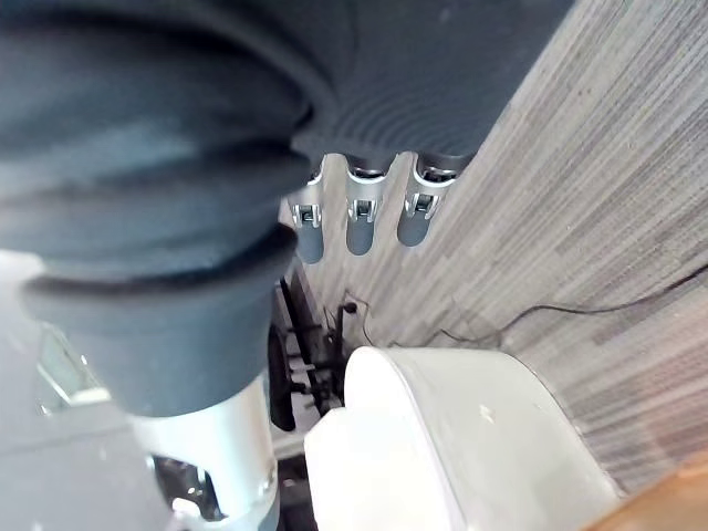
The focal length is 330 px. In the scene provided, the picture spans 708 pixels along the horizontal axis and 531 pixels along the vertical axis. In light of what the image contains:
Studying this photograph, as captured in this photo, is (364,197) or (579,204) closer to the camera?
(364,197)

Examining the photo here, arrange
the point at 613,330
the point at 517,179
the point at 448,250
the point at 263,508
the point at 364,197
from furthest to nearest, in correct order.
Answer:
1. the point at 448,250
2. the point at 517,179
3. the point at 613,330
4. the point at 364,197
5. the point at 263,508

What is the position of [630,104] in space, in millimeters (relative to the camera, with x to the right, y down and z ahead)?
(470, -291, 546)

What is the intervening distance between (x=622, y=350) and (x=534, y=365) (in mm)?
204

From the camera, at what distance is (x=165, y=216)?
0.136 ft

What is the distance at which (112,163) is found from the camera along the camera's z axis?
0.038m

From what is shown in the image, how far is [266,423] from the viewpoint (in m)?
0.090

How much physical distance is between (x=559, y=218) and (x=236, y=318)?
789mm

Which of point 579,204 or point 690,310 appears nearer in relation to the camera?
point 690,310

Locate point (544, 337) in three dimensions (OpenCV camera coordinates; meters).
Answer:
(0.457, 0.132, 0.769)

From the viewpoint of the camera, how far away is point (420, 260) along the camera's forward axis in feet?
3.776

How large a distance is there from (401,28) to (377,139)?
0.82 inches

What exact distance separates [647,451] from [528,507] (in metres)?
0.270

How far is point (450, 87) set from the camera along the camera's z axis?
0.055m

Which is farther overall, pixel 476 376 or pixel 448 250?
pixel 448 250

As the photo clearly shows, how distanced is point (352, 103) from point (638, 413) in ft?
2.734

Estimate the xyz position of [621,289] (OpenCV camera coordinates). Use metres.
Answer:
(0.505, 0.016, 0.612)

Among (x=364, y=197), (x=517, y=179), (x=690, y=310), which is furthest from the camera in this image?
(x=517, y=179)

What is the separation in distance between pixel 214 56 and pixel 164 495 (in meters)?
0.091

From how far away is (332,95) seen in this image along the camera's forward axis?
0.159 ft

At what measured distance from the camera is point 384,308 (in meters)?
1.457

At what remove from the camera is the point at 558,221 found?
2.270 feet

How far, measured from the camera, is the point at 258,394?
0.280 ft
